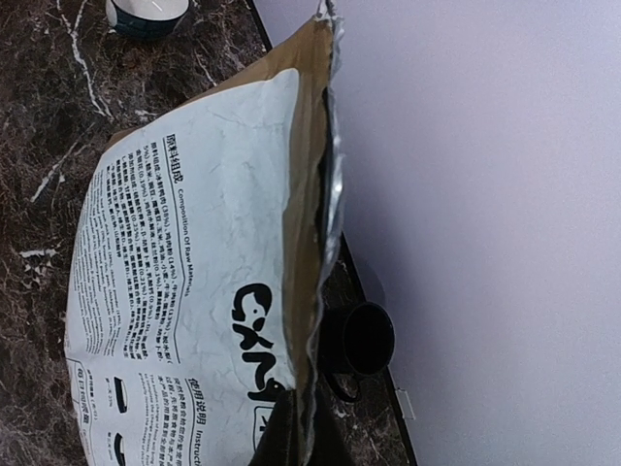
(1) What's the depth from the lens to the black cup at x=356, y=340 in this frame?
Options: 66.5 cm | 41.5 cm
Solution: 41.5 cm
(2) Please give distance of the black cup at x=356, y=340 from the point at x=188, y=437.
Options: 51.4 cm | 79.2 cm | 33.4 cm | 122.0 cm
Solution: 33.4 cm
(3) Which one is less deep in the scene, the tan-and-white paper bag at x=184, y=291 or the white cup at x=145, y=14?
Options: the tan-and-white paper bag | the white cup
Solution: the tan-and-white paper bag
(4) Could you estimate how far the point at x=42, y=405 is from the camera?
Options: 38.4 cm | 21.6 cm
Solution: 21.6 cm
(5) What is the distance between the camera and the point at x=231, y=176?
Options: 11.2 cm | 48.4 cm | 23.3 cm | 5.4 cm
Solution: 11.2 cm
